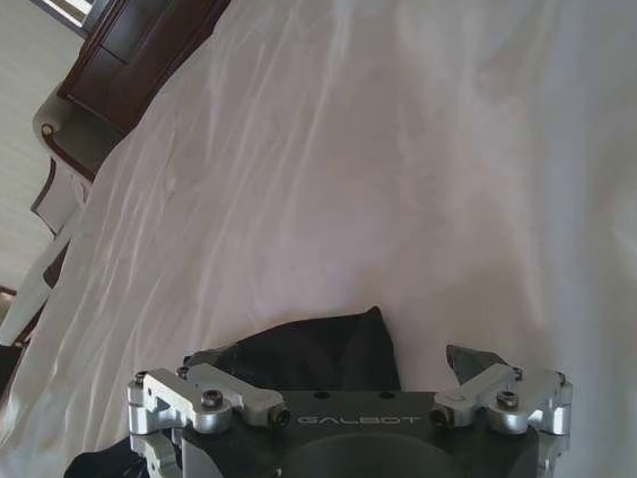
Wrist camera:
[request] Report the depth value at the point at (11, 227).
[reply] ~3495 millimeters
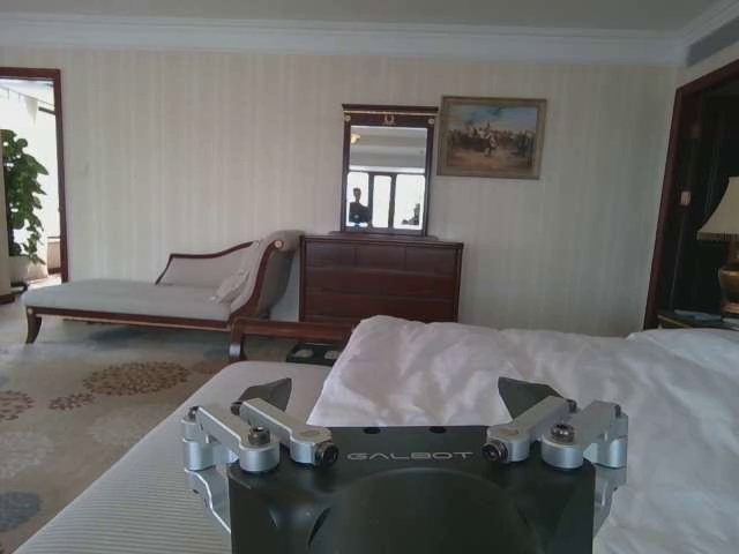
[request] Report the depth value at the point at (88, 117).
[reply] ~3615 millimeters
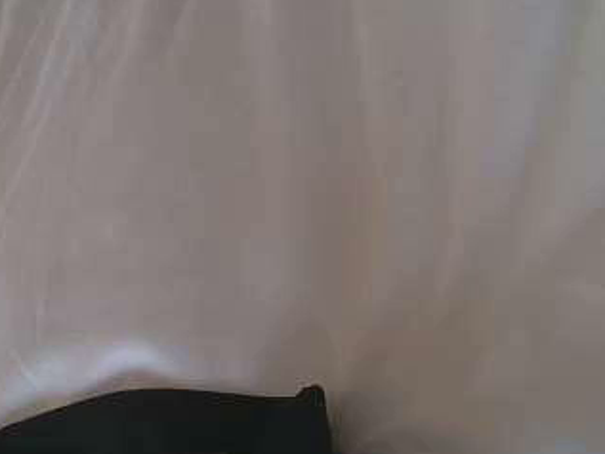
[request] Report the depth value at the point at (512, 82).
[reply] ~204 millimeters
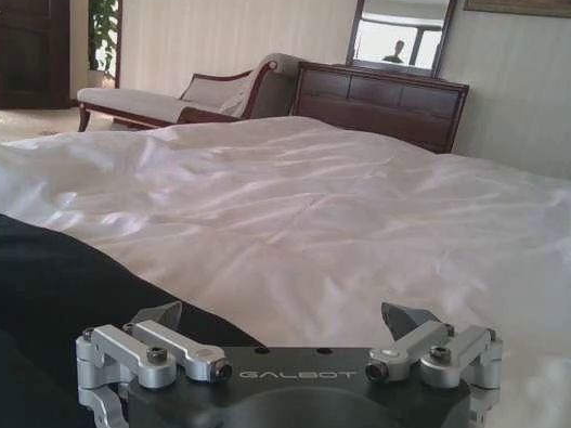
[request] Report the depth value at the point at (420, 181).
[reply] ~904 millimeters
